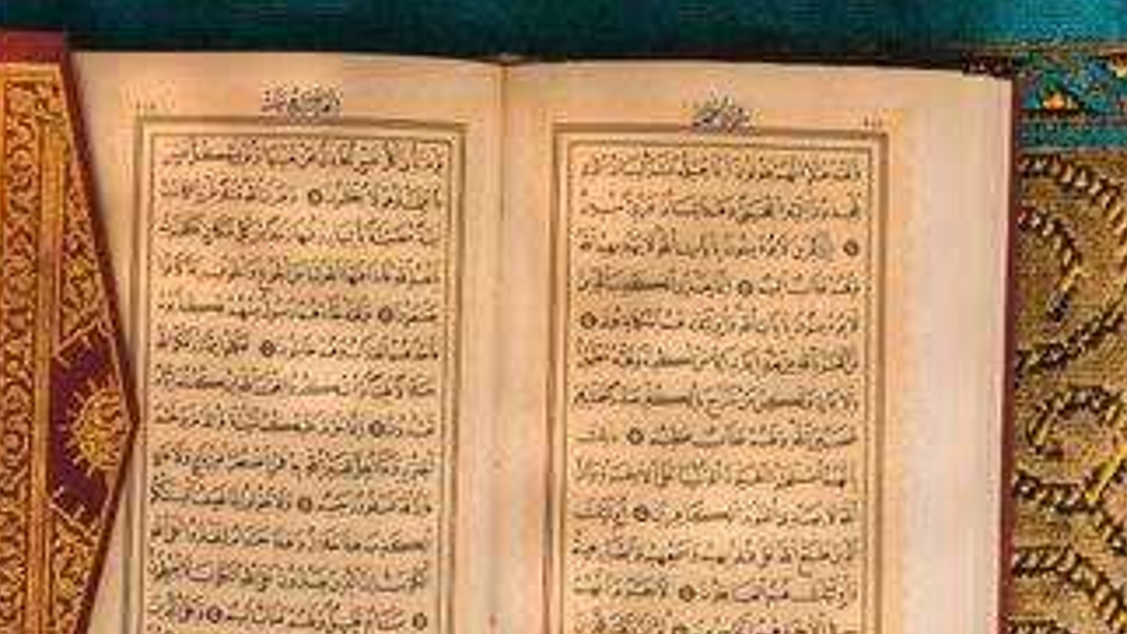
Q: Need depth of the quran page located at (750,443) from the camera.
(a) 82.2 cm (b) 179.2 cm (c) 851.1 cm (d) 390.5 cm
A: a
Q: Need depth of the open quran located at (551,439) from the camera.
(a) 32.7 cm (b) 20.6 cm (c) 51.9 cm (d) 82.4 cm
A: d
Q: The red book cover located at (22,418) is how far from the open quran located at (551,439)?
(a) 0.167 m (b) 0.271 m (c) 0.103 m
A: a
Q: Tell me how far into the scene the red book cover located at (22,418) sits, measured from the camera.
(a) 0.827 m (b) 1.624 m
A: a
